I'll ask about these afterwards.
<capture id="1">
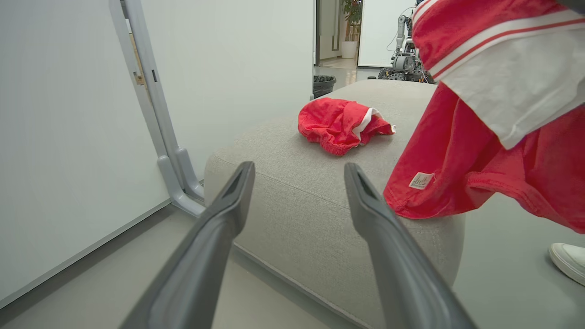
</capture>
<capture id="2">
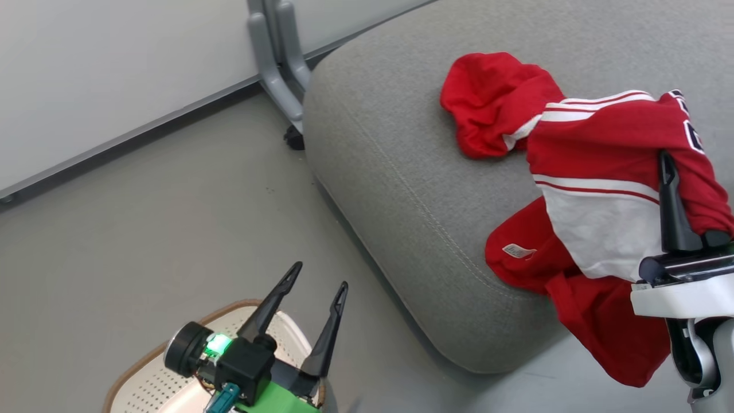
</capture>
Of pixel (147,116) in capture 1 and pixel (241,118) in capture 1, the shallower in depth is pixel (147,116) in capture 1.
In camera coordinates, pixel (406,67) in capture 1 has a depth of 234.7 centimeters.
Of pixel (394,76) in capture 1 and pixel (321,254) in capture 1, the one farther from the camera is pixel (394,76) in capture 1.
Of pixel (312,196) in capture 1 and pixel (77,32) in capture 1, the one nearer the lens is pixel (312,196) in capture 1.
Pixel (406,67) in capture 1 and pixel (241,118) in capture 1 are 210.4 centimeters apart.
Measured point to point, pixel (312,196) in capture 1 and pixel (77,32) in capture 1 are 64.0 centimeters apart.
